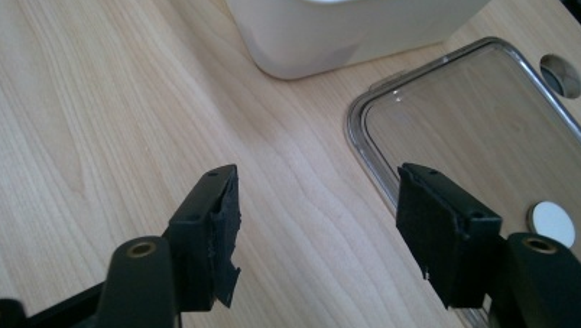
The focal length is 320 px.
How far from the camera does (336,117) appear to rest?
0.217 metres

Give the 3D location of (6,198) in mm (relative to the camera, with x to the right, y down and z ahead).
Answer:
(-139, 17, 154)

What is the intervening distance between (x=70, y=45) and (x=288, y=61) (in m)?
0.130

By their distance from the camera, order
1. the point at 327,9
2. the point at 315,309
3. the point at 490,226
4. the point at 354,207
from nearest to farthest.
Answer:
the point at 490,226, the point at 327,9, the point at 315,309, the point at 354,207

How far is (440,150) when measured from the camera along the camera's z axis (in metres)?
0.228

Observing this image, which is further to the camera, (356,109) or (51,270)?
(356,109)

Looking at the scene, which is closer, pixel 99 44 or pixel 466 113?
pixel 99 44

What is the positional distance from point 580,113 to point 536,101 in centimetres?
5.2

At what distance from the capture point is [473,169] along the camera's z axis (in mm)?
231

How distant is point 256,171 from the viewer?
0.190 metres

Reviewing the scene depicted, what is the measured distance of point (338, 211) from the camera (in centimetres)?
19.5

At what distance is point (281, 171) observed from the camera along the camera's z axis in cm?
19.4

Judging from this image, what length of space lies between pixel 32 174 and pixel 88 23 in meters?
0.099

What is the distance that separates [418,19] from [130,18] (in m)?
0.186

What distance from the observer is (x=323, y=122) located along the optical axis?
0.698ft

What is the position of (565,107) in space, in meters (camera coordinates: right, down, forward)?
(0.251, -0.051, 0.282)

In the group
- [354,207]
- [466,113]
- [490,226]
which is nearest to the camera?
[490,226]

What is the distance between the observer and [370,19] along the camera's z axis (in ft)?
0.574

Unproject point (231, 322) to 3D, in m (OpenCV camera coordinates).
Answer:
(-0.030, 0.082, 0.161)

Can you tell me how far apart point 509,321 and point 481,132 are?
0.219 m

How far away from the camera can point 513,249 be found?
0.207 feet

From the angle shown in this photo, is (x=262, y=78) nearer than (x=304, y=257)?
No

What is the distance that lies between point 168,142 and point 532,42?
0.343 m
